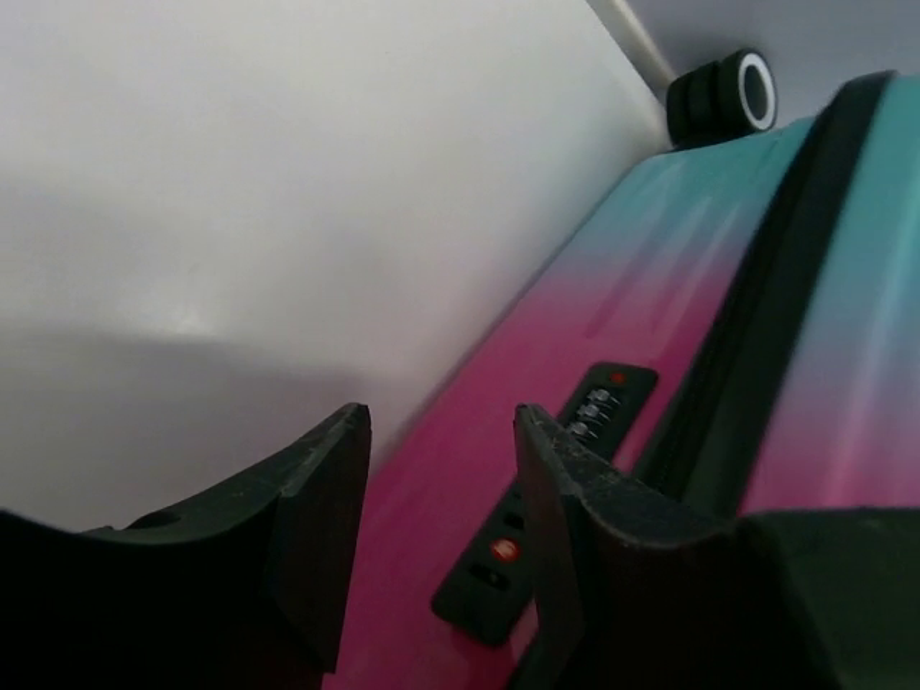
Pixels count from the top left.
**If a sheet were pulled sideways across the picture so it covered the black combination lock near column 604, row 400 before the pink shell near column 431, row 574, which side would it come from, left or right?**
right

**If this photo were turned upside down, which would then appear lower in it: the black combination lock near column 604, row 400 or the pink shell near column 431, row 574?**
the black combination lock

